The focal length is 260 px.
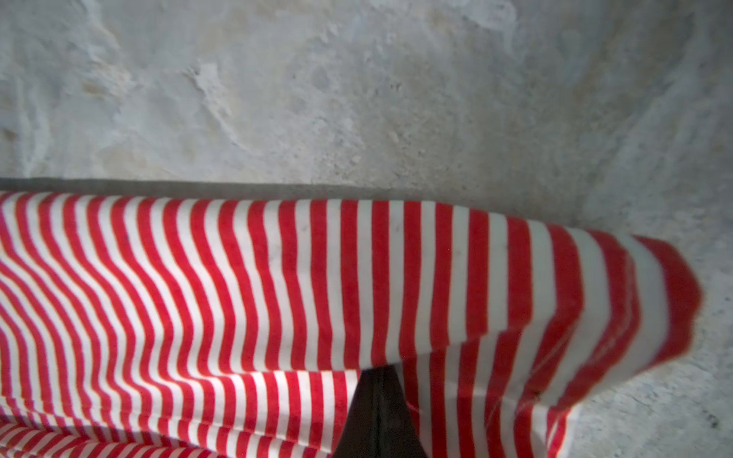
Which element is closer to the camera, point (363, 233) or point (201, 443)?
point (363, 233)

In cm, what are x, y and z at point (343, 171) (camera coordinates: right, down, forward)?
(-1.0, -1.5, 7.8)

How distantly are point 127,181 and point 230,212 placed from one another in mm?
41

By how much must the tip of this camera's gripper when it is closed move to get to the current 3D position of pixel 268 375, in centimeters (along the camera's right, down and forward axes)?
(-4.0, 0.3, 0.3)

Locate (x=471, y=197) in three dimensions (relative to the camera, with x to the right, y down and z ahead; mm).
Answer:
(28, -8, 76)

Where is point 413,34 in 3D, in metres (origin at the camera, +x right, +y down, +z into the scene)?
(0.009, -0.046, 0.066)

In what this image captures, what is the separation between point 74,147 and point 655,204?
18.0cm

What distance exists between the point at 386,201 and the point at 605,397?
0.100 metres

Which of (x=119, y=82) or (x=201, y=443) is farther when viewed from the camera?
(x=201, y=443)

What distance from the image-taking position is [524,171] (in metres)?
0.072

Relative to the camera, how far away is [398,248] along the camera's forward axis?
0.077 metres

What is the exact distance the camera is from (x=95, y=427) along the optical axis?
0.397 feet

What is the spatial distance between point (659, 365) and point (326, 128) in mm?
128

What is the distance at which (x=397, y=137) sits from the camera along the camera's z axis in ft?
0.242

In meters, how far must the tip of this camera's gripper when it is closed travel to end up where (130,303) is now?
0.093

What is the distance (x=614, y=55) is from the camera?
0.063m

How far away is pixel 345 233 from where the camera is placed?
78 millimetres

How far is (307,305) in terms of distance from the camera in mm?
85

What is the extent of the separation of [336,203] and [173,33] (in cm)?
6.4

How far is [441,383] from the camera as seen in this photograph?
0.281ft

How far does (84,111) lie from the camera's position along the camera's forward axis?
0.082m

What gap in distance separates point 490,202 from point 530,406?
0.067 meters

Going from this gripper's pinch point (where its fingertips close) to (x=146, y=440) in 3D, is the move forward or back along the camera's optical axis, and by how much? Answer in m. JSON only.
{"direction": "forward", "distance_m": 0.025}

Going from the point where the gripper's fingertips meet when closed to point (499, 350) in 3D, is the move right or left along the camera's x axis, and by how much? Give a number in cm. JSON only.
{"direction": "right", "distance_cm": 3.9}
